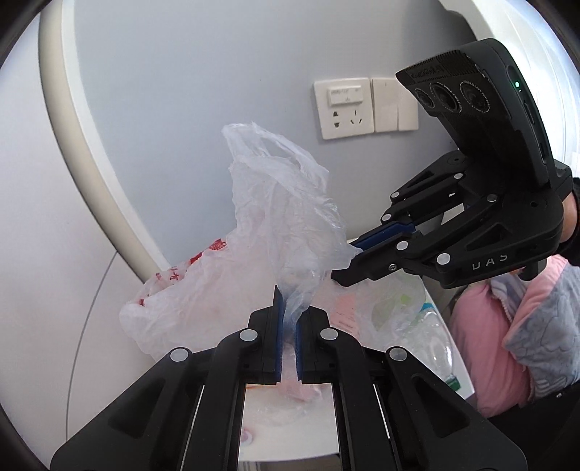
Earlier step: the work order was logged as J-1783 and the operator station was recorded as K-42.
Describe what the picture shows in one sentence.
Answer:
Black gripper fingers and a black mechanical hand are at a crumpled, translucent plastic bag above a white surface, with electrical plates on the grey wall behind.
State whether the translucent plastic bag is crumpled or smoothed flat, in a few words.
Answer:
It is crumpled.
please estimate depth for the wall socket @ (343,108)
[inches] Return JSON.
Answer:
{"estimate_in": 10.7}
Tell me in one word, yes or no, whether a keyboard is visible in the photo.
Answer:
No
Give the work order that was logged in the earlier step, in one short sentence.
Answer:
The work order was J-1783.
